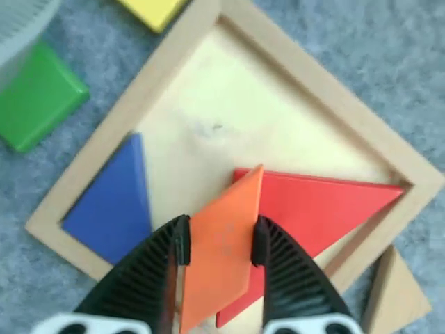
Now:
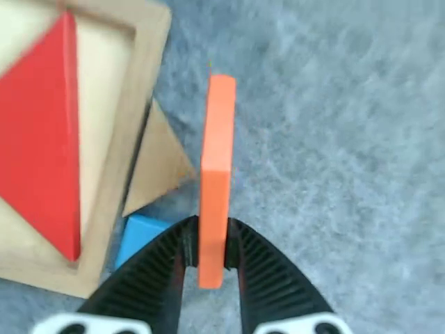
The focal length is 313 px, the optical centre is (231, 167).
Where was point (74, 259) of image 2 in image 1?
out of view
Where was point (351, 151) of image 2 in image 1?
out of view
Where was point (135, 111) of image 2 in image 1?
[380, 250]
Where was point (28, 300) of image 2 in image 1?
out of view
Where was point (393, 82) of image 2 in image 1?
out of view
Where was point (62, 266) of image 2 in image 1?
out of view
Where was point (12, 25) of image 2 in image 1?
[304, 135]
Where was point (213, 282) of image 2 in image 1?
out of view
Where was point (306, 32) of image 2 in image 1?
out of view
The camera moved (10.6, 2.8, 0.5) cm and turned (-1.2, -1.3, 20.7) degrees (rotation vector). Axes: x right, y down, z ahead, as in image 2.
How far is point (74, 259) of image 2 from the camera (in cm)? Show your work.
In image 1: out of view, so can't triangulate
Depth by eye ≈ 13.0 cm
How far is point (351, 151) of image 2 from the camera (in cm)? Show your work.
In image 1: out of view, so can't triangulate
Depth by eye ≈ 13.6 cm
